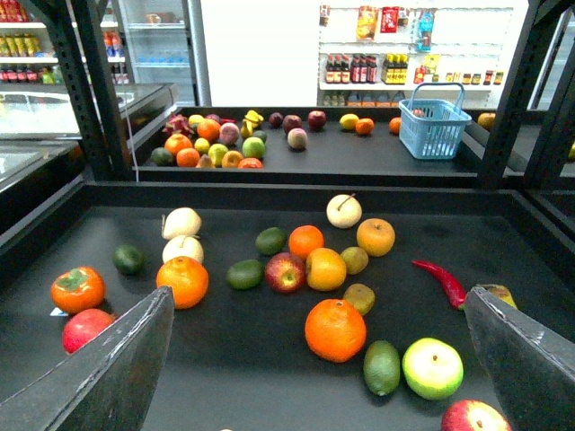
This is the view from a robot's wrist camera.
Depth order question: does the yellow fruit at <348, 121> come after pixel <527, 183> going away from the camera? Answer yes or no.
yes
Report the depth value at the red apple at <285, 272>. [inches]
Roughly 26.8 in from the viewpoint.
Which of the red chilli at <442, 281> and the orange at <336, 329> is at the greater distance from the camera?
The red chilli.
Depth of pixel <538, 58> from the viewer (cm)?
That's 81.4 cm.
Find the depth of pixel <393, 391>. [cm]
Maybe 52.3 cm.
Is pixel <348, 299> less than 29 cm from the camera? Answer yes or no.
no
